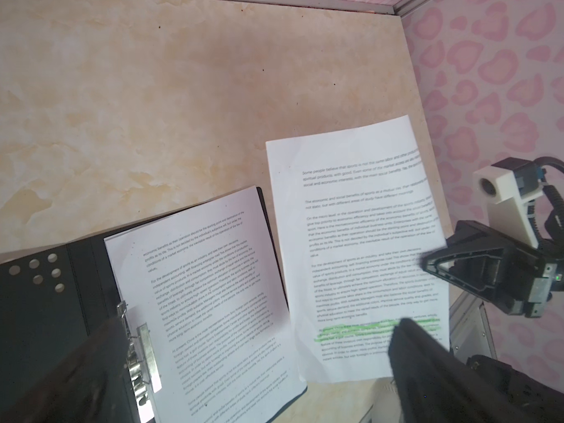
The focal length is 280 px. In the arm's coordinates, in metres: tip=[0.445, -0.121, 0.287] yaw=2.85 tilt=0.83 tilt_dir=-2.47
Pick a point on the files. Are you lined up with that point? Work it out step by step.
Files: at (206, 292)
Going straight down, the gripper lands at: (128, 262)
Gap right in the image ≈ 0.097 m
Gap up in the image ≈ -0.041 m
Image right, in the arm's axes = (cos(yaw), sin(yaw)) = (cos(2.85), sin(2.85)) = (-0.958, 0.287)
Image up, in the arm's axes = (-sin(yaw), cos(yaw)) = (-0.287, -0.958)
Move = gap right × image right + gap up × image up = 0.097 × (-0.958, 0.287) + (-0.041) × (-0.287, -0.958) = (-0.081, 0.067) m
Target = tip + move = (0.445, -0.121) + (-0.081, 0.067) = (0.364, -0.054) m
Distance to move = √((-0.081)² + 0.067²) = 0.105 m
Lined up (within 0.02 m)? 0.105 ≥ 0.02, so no
